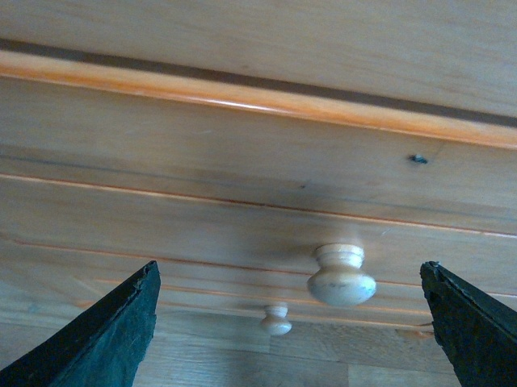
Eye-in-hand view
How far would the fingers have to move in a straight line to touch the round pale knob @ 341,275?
2.4 centimetres
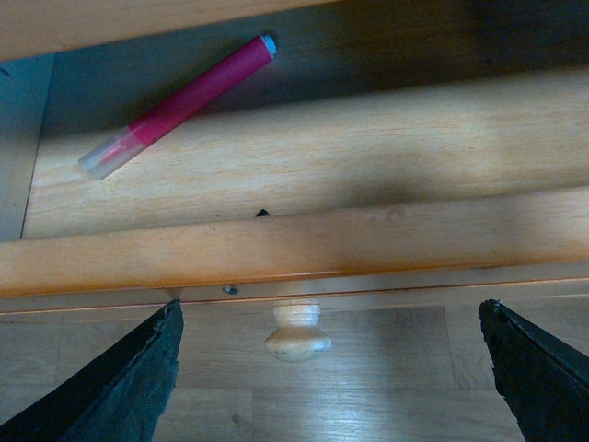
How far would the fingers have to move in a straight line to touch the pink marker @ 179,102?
16.1 centimetres
